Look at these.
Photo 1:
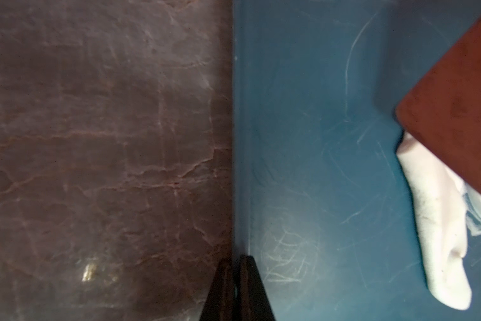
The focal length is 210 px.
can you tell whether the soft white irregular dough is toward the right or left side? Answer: right
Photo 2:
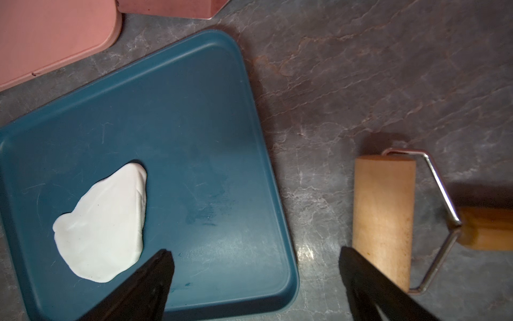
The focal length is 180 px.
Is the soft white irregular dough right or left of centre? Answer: left
